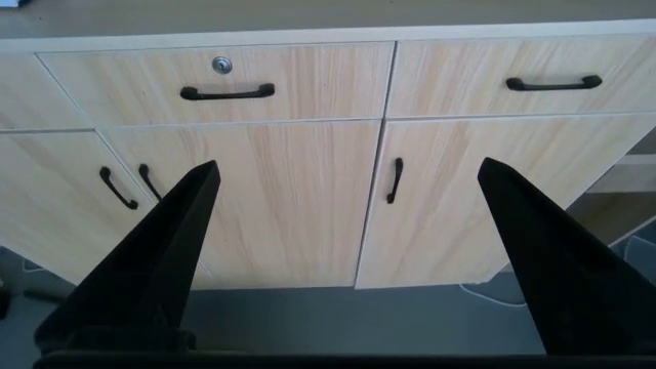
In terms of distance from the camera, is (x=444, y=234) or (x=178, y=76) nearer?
(x=178, y=76)

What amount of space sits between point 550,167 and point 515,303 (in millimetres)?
686

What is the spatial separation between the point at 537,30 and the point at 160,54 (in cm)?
45.8

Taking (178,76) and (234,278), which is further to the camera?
(234,278)

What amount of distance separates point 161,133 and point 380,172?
0.371 metres

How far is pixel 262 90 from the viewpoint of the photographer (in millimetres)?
442

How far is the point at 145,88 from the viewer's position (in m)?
0.439

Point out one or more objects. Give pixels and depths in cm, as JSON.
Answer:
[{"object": "lock", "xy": [221, 65], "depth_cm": 41.6}]

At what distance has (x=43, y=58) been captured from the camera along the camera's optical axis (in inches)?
15.73

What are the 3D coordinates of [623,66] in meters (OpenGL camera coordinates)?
(0.408, 0.162, -0.460)

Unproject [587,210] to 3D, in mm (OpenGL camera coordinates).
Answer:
(845, -88, -1083)

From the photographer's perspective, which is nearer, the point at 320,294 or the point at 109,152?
the point at 109,152

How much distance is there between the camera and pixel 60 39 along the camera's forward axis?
1.260 ft

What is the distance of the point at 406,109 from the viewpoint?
0.499 metres

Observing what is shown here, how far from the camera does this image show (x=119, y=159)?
0.551m

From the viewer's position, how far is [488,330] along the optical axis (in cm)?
108.5

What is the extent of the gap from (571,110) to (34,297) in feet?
5.247

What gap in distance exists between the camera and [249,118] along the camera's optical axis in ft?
1.608
